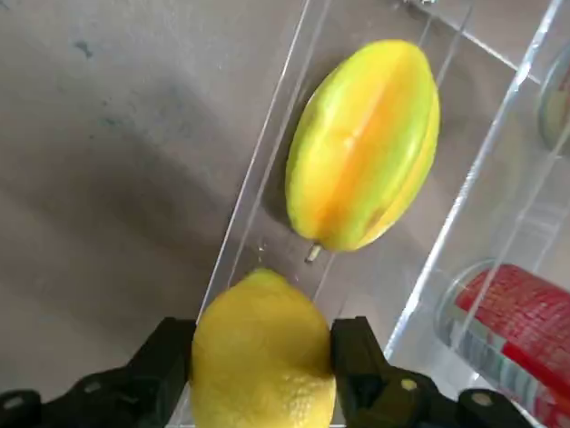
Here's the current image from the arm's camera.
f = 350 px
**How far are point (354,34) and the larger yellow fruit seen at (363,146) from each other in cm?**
8.0cm

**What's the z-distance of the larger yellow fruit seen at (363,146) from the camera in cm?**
15.1cm

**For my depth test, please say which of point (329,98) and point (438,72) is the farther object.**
point (438,72)

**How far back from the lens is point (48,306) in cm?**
18.4cm

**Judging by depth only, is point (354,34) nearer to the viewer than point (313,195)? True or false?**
false

